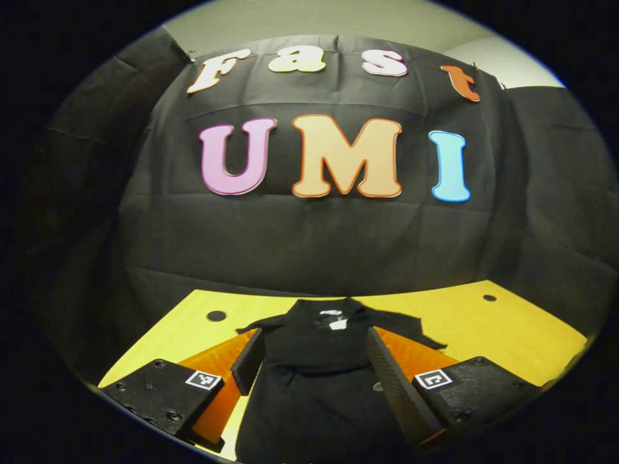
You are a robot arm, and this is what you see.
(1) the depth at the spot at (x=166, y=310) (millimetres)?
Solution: 627 mm
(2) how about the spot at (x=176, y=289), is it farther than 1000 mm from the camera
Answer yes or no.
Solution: No
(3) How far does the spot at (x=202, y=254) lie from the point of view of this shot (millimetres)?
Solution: 614 mm
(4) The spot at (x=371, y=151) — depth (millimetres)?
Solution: 546 mm
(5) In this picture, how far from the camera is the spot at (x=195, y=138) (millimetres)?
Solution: 614 mm
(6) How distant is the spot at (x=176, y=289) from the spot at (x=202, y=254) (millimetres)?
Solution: 216 mm
